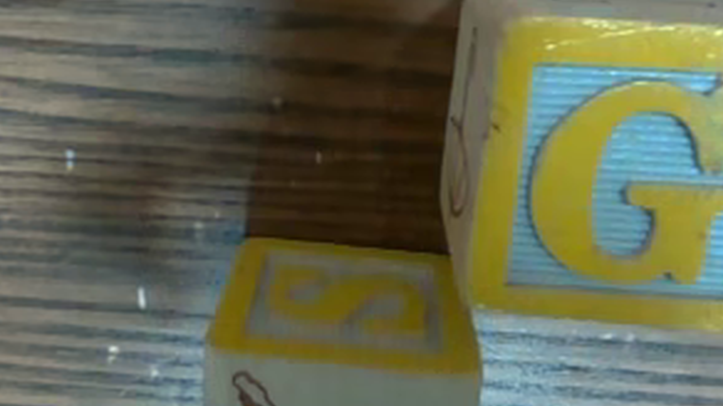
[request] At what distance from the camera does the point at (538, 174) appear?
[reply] 7.6cm
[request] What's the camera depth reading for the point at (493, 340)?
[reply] 11.7cm
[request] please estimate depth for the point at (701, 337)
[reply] 11.6cm
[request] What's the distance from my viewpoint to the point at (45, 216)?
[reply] 11.2cm
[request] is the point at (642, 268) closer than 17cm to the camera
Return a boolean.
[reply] True
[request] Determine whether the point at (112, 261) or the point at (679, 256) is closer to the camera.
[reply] The point at (679, 256)
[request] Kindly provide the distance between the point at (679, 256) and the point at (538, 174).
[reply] 1.6cm
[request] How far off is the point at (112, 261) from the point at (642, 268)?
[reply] 7.2cm
